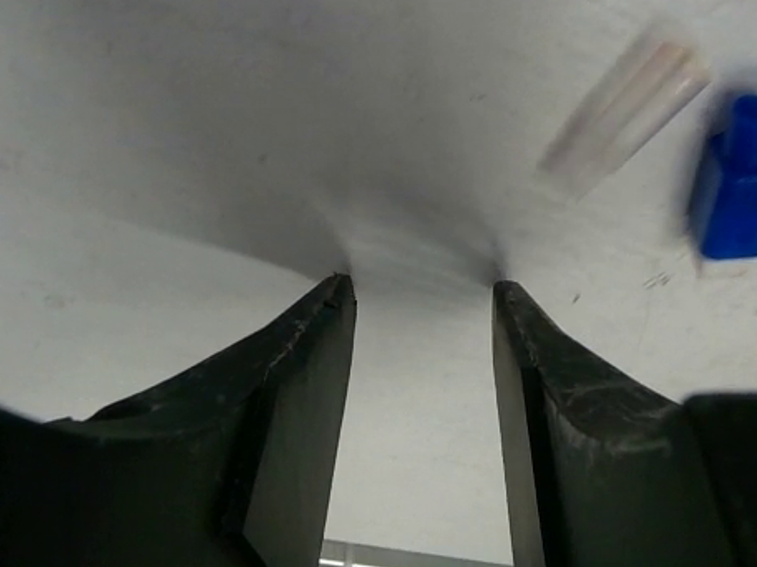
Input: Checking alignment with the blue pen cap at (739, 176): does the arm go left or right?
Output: Right.
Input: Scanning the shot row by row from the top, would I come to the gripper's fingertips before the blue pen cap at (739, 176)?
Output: No.
